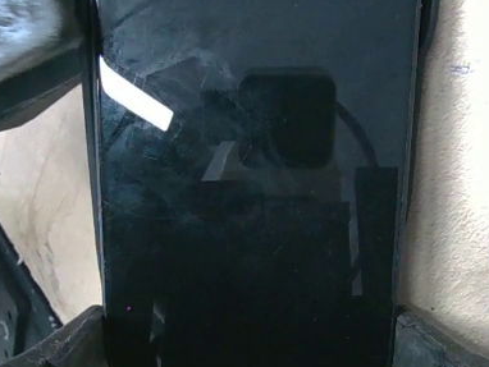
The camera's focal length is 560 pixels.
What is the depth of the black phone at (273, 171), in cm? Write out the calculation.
Physical size ≈ 7.2 cm
Edges: (92, 171), (407, 171)
Apparent size = 407 - 92 = 315 px
Depth = focal length * physical size / apparent size = 560 * 7.2 / 315 = 12.8 cm
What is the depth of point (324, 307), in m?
0.132
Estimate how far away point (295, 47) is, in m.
0.121
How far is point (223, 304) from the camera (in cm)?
13.2
